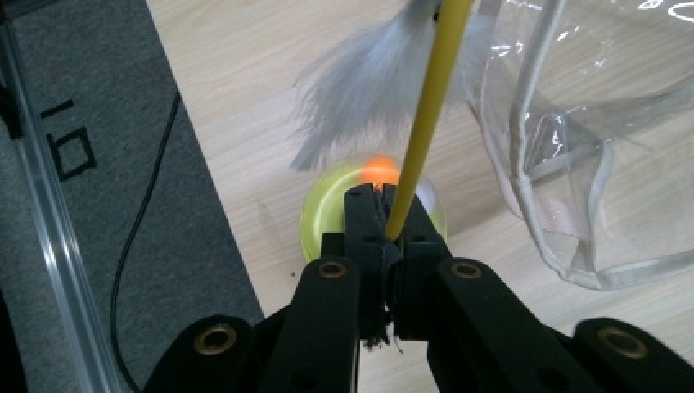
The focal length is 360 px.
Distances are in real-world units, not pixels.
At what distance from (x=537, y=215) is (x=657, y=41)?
0.250m

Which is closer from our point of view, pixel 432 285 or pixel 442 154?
pixel 432 285

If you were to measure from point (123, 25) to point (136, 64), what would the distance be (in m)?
0.128

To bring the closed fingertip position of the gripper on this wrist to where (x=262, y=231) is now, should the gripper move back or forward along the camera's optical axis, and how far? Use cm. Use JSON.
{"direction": "forward", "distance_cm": 18.0}

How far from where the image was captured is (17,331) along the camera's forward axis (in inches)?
36.57

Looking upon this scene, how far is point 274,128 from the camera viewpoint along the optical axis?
303 millimetres

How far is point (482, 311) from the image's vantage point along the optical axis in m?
0.061

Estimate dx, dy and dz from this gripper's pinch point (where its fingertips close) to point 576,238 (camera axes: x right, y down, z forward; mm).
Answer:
(122, 16, 88)

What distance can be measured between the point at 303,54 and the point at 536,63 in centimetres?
21.0

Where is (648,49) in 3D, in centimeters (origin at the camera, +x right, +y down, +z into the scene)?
(25.2, -12.3, 29.4)

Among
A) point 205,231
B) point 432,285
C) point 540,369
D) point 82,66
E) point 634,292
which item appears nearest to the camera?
point 540,369

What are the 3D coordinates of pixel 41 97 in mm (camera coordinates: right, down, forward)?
(-865, -282, 998)

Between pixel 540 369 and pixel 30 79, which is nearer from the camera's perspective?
pixel 540 369

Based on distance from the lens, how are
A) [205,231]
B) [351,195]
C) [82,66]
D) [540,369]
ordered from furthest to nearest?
[82,66] > [205,231] > [351,195] > [540,369]

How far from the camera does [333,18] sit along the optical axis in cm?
31.0

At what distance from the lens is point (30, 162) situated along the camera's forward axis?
3.208 feet

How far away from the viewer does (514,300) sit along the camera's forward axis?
0.211ft

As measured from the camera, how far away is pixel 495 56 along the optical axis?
11.67 inches

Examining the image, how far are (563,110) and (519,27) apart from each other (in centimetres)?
8.1

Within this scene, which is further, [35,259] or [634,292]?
[35,259]

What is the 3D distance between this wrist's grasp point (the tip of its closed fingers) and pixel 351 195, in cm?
2.0

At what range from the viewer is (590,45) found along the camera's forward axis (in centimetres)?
29.7

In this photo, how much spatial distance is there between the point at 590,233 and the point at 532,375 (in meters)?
0.194

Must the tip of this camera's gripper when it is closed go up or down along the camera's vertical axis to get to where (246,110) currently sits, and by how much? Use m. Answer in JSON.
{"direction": "up", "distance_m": 0.082}

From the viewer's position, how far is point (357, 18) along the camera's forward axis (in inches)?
12.17

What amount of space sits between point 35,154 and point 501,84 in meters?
1.209

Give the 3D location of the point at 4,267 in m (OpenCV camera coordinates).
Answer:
(-0.920, 0.190, 0.948)
